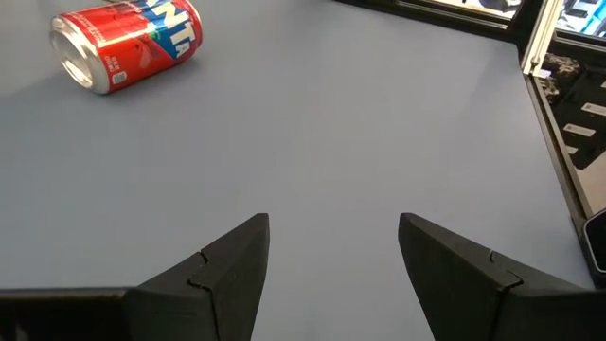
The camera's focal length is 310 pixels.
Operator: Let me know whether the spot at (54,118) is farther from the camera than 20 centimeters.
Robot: Yes.
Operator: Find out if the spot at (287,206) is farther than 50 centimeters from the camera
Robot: No.
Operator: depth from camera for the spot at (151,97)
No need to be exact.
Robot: About 31 centimeters.
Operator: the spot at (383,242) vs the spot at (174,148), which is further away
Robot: The spot at (174,148).
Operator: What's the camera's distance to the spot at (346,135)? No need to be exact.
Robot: About 30 centimeters.
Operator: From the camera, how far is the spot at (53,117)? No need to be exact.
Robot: About 27 centimeters.
